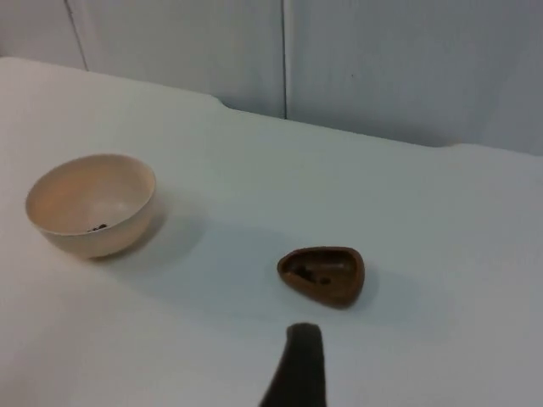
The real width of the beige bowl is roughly 13.8 centimeters.
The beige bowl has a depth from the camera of 65.5 centimeters.
